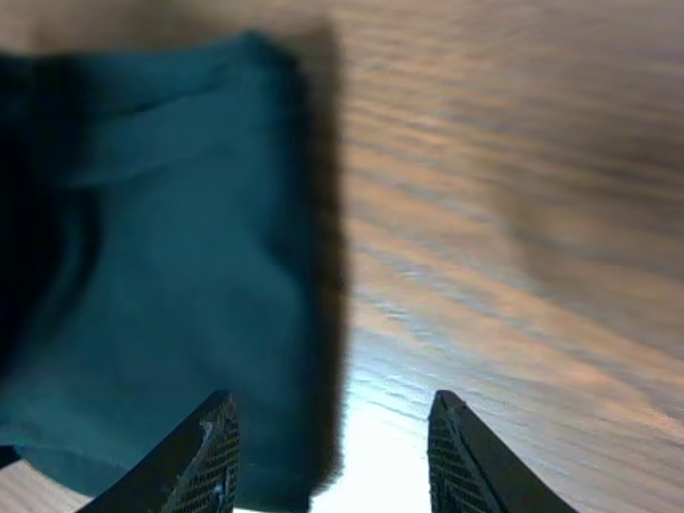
please estimate depth for the spot at pixel (646,499)
Use millimetres.
Answer: roughly 178 millimetres
From where this photo was taken, how far away is the spot at pixel (315,269) in millimetres?
Answer: roughly 221 millimetres
How far away does the spot at pixel (352,27) sit from the point where this was shot in millimetres?
Answer: roughly 225 millimetres
From where the camera sits, does the spot at pixel (136,77) lie nearer than the spot at pixel (670,235)?
Answer: no
How far is the spot at pixel (139,5) from where the picture was taken in millimetres?
Answer: roughly 264 millimetres
the depth at the spot at pixel (117,465) in millimetres?
Answer: roughly 224 millimetres
